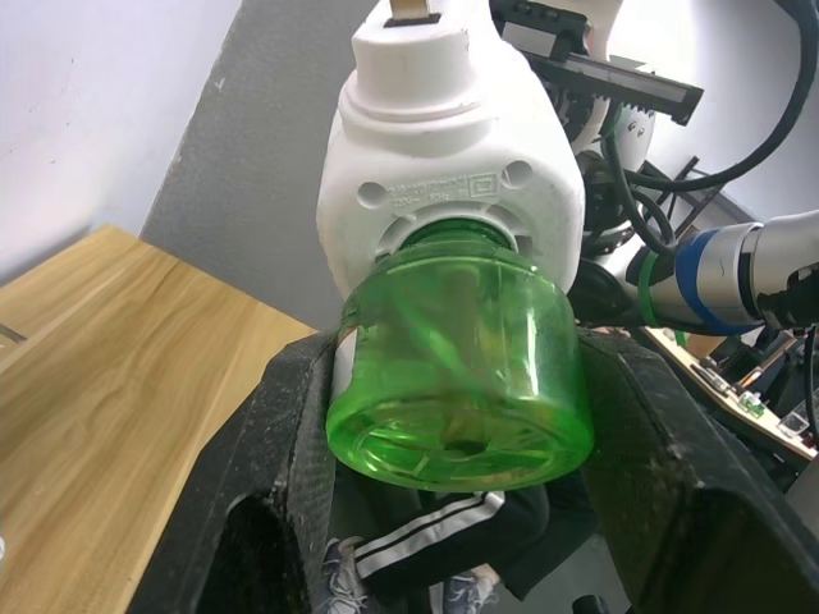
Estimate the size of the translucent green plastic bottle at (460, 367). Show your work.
Real size ≈ 4.9 cm
Edges: (460, 220), (460, 490)
Size in pixels = 490 - 220 = 270 px
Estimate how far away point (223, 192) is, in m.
0.737
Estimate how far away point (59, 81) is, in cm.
38.6
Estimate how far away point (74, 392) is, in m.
0.368
